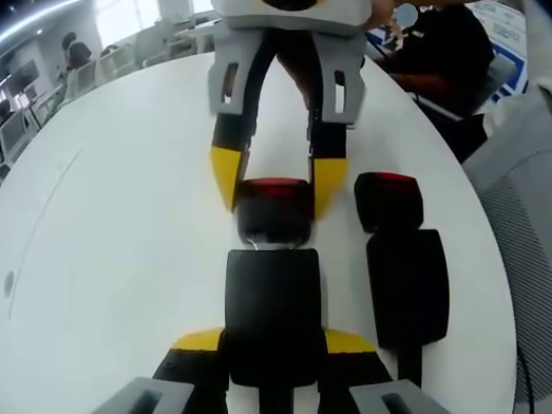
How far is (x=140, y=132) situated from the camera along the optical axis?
0.26 metres

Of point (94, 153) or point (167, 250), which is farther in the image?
point (94, 153)

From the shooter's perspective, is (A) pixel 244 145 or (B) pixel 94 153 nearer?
(A) pixel 244 145

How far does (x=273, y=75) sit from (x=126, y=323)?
41.3 cm

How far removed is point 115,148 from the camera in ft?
0.80

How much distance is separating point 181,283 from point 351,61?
0.19 metres

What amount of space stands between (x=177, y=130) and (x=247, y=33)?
0.576ft

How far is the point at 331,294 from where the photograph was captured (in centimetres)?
13.5

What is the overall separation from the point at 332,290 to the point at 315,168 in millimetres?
81

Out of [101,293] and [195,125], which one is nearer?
[101,293]

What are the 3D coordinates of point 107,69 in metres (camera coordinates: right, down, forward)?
(-1.907, -1.644, 1.645)

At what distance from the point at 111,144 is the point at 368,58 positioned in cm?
63.2

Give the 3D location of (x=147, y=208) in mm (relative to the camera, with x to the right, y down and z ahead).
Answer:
(-117, 0, 180)

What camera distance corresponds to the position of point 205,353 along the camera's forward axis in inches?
3.00

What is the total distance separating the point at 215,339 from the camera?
0.09 meters

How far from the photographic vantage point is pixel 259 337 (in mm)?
89

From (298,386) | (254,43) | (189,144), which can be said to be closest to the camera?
(298,386)

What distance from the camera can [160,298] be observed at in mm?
133

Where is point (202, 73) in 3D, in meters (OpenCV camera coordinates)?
(-0.150, -0.282, 0.389)

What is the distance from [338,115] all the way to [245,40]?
79mm

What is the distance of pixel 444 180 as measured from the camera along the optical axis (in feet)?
0.66

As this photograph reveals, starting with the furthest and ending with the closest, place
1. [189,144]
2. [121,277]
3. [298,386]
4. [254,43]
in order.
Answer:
[189,144]
[121,277]
[254,43]
[298,386]

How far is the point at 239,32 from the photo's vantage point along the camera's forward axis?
113 mm
